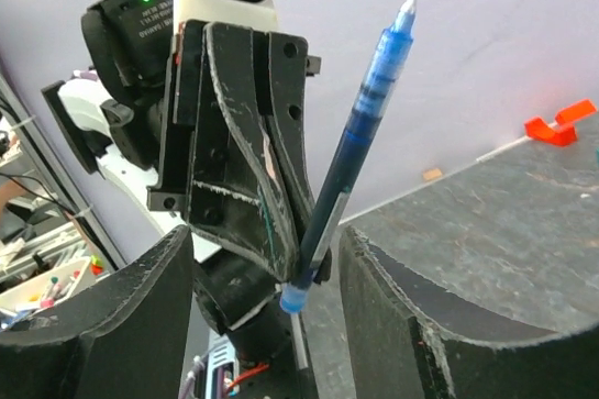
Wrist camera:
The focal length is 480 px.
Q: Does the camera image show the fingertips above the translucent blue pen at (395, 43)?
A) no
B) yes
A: A)
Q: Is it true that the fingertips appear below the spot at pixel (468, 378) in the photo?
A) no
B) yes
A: A)
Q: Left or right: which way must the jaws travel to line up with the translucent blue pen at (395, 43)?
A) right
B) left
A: A)
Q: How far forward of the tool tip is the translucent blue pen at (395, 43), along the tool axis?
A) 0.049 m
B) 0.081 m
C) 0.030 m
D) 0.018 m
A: C)
